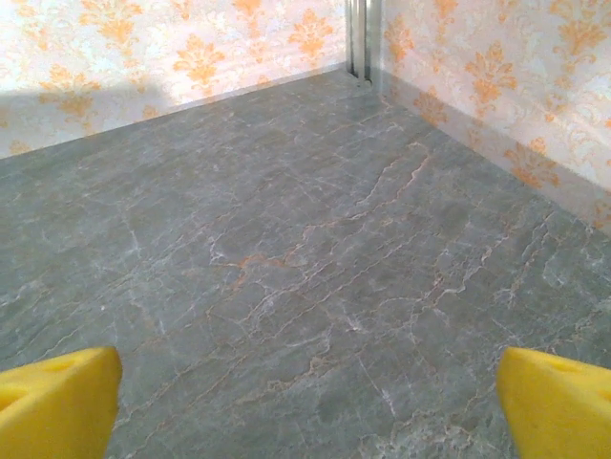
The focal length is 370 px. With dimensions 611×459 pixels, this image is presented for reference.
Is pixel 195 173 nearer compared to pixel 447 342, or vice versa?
pixel 447 342

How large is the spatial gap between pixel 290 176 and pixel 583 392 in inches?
10.02

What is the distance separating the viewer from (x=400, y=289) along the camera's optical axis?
0.695 feet

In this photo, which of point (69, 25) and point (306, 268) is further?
point (69, 25)

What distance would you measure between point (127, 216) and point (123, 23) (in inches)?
9.02

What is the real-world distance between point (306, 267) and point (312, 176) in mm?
96

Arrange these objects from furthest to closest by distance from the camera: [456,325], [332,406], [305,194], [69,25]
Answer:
[69,25]
[305,194]
[456,325]
[332,406]

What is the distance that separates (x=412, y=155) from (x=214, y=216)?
0.17 metres

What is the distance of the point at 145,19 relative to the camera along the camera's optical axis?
0.39 meters

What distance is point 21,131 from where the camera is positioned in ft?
1.29

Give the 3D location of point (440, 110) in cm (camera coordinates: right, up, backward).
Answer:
(14.7, 12.9, -41.6)

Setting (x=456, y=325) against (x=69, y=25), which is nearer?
(x=456, y=325)

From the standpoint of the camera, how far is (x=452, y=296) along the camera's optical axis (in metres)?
0.20

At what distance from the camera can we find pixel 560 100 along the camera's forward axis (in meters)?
0.29

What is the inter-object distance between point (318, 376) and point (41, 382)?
0.13m

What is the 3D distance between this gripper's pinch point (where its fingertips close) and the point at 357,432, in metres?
0.09

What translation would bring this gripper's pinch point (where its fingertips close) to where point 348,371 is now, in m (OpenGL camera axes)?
(0.019, -0.034, -0.085)

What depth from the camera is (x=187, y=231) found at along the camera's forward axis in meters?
0.27

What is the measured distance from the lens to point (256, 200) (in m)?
0.28

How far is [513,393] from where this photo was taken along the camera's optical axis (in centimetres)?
8.8

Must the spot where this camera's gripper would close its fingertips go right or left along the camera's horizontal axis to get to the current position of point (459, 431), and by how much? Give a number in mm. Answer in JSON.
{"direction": "right", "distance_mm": 63}

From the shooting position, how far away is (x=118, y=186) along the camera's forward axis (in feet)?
1.03

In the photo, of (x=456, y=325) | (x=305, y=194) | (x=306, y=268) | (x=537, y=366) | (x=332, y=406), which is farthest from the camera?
(x=305, y=194)

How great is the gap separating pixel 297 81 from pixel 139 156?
0.680ft

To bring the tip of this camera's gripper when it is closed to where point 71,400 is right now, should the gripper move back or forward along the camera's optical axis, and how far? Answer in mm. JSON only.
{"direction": "back", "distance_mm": 18}

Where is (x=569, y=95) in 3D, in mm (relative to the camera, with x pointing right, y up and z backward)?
(198, 100, -281)

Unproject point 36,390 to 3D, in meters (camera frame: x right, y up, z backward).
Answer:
(-0.051, -0.031, -0.070)
